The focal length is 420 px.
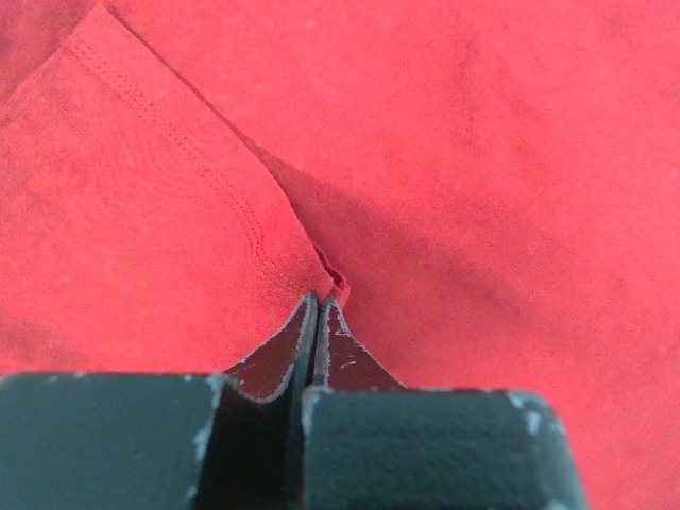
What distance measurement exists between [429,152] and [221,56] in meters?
0.11

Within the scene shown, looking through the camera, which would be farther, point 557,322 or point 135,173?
point 557,322

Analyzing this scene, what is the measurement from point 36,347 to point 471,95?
0.25 m

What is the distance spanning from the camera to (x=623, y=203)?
0.773 feet

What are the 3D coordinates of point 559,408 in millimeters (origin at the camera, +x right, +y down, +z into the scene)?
(139, 95, 259)

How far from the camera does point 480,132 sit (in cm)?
21.4

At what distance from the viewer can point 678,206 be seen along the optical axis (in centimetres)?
24.2

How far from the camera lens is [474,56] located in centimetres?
20.5

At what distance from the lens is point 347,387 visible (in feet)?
0.24

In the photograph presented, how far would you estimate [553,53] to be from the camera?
21.1 cm

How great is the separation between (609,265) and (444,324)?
4.17 inches

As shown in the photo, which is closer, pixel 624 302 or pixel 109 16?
pixel 109 16

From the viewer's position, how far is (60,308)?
0.20 m

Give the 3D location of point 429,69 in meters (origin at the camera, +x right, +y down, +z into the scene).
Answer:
(0.045, -0.092, 0.203)

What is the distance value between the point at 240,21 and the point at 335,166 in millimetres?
77

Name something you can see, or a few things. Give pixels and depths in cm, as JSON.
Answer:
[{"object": "deep red t-shirt", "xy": [478, 159], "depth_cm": 21.7}]

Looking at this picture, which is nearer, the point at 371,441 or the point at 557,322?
the point at 371,441

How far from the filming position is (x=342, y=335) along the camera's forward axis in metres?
0.11
